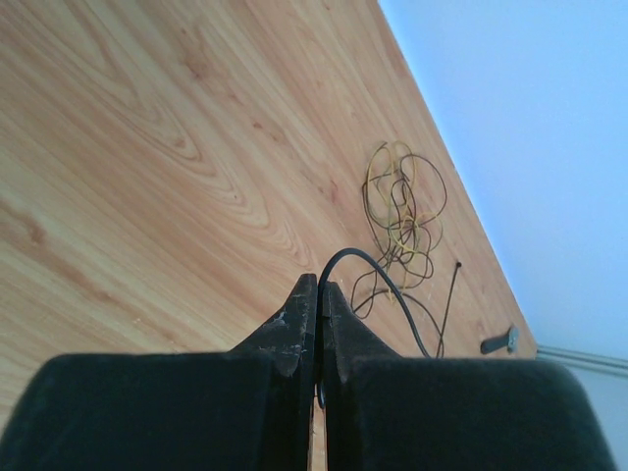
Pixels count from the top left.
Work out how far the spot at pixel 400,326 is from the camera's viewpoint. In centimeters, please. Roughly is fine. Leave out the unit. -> 51
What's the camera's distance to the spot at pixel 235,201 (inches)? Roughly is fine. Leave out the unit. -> 13
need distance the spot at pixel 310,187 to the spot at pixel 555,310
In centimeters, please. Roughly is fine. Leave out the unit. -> 74
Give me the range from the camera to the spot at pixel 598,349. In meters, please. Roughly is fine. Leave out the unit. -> 0.91
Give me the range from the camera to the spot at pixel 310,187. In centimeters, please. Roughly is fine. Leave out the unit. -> 39
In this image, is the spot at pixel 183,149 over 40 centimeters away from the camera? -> no
